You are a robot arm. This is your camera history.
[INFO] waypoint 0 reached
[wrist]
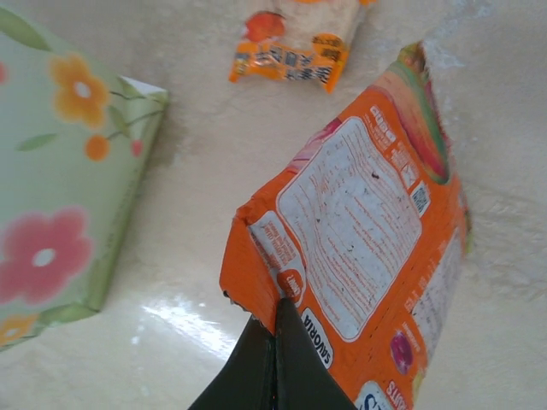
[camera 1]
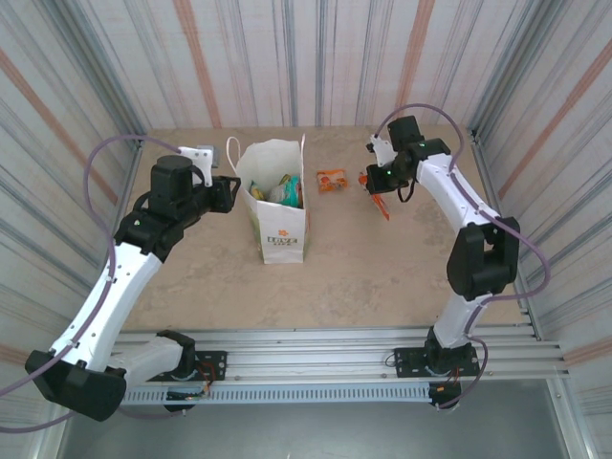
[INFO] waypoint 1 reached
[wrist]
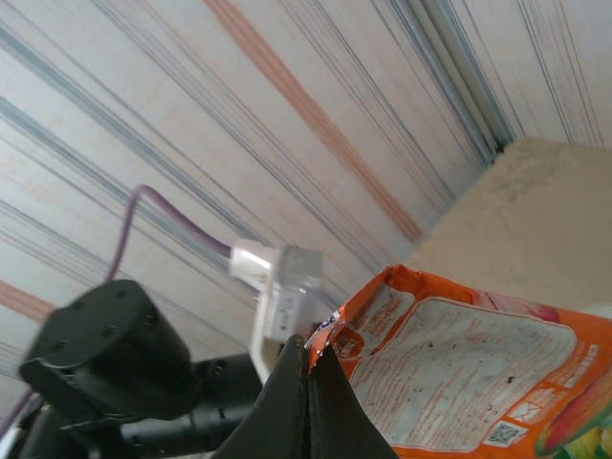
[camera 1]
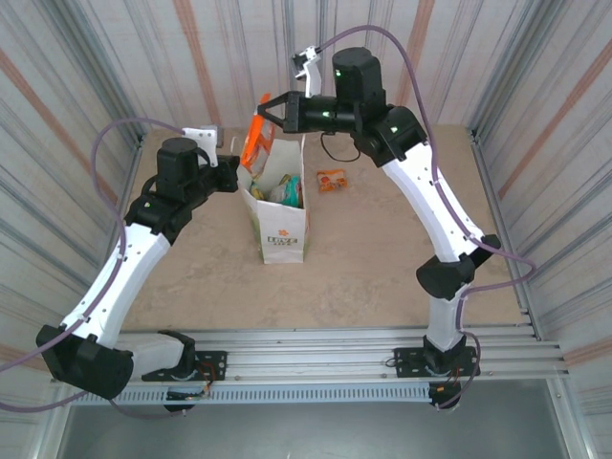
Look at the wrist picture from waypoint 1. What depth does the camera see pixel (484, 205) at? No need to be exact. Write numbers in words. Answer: Sixty-nine centimetres.
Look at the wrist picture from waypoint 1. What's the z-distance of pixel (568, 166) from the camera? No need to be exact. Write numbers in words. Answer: Sixty-three centimetres.
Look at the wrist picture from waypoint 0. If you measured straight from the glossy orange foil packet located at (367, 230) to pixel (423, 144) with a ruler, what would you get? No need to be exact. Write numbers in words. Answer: Six centimetres.
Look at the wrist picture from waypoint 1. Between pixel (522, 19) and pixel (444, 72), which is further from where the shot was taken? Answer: Pixel (444, 72).
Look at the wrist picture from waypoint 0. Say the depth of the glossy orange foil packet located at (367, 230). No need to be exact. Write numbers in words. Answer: Twelve centimetres.
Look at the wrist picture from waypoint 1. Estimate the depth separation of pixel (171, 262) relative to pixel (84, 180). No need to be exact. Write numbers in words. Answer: Nine centimetres.
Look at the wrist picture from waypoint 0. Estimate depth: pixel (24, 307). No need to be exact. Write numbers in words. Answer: Twenty-one centimetres.
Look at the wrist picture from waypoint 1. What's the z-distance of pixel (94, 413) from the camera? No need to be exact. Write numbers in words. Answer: Twenty-one centimetres.
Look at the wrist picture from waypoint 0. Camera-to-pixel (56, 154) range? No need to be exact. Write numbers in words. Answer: Nineteen centimetres.
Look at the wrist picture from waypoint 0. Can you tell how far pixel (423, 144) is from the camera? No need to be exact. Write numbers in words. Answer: Sixteen centimetres.
